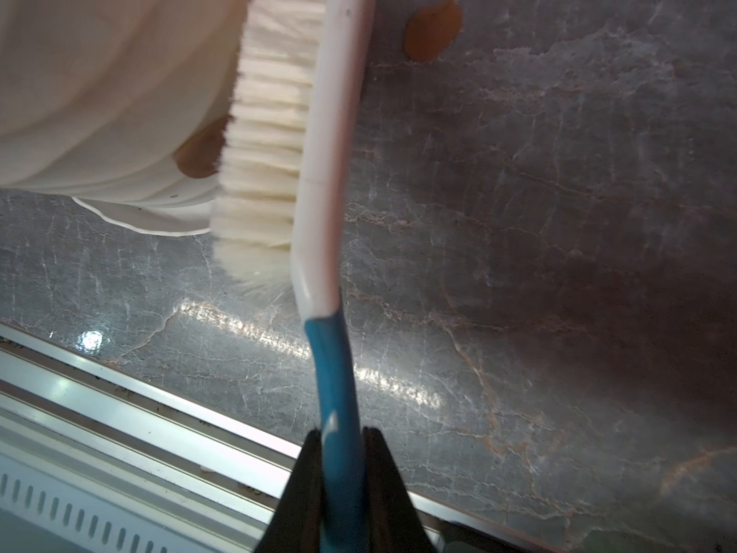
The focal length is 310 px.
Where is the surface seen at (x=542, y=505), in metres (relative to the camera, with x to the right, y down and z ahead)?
(0.106, 0.132, 0.204)

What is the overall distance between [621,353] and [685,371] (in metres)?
0.036

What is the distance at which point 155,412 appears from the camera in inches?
8.08

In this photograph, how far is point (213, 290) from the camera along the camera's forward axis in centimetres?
19.7

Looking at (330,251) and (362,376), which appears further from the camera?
(362,376)

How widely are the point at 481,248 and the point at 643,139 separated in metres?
0.103

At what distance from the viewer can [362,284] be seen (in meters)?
0.196

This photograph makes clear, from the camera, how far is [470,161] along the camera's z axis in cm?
19.0

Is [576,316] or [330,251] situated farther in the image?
[576,316]

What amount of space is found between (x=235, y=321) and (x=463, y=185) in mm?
165

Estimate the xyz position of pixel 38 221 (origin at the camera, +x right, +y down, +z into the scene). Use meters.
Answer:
(-0.232, -0.035, 0.195)

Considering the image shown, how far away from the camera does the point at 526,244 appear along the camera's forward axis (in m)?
0.193

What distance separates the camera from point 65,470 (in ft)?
0.672

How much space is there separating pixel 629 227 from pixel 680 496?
15.2cm

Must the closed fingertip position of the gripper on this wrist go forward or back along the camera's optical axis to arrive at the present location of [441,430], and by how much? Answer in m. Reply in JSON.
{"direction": "forward", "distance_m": 0.106}

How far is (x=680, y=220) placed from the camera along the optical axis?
19.2cm

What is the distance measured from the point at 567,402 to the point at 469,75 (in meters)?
0.191

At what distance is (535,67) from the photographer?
18.7 centimetres

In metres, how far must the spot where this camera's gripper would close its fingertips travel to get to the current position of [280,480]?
0.145

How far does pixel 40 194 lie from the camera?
0.194m

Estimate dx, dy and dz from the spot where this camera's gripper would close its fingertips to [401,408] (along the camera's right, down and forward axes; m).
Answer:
(0.028, 0.029, 0.106)

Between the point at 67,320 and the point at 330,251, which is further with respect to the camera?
the point at 67,320

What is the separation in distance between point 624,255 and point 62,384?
37.6 centimetres

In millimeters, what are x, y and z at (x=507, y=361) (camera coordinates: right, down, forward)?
(83, 48, 198)

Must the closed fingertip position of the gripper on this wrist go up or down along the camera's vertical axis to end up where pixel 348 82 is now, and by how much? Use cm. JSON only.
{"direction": "up", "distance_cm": 9.1}
